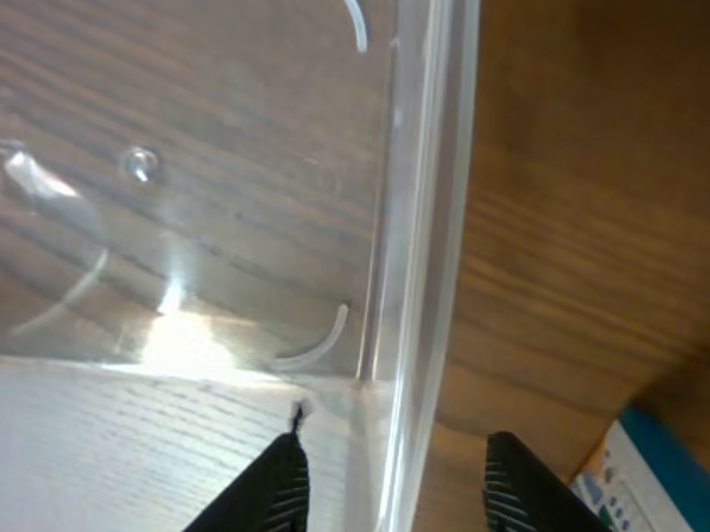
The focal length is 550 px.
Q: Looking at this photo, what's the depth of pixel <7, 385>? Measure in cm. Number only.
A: 22.8
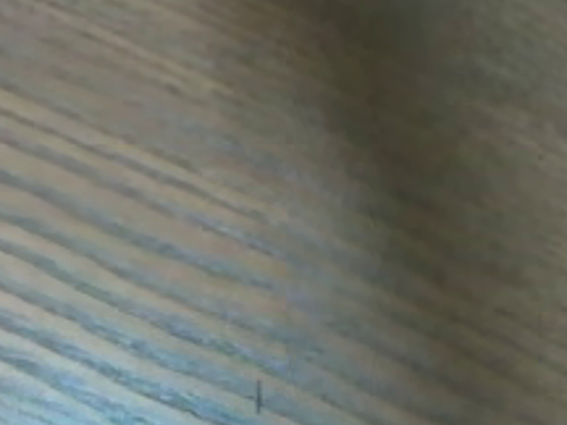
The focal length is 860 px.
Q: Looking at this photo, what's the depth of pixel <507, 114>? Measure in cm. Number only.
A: 29.3
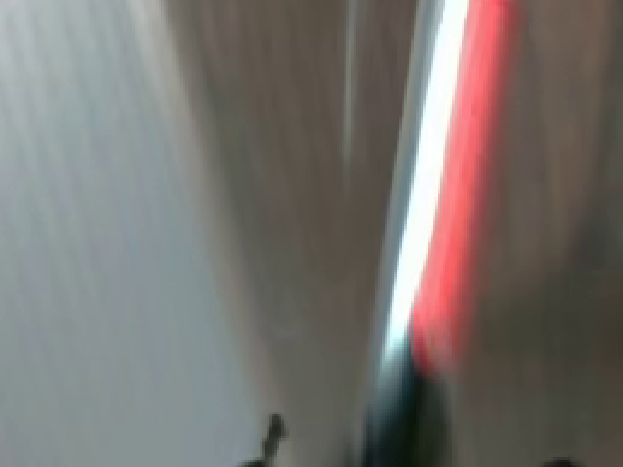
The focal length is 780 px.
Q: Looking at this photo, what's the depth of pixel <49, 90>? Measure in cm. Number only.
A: 14.7
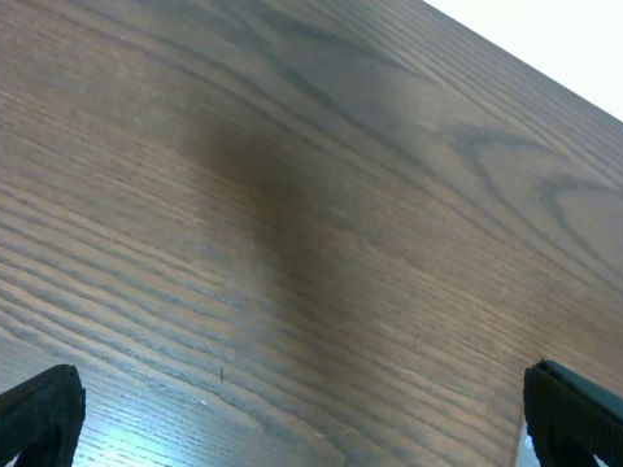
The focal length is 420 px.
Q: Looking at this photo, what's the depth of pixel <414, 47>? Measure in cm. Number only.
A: 34.1
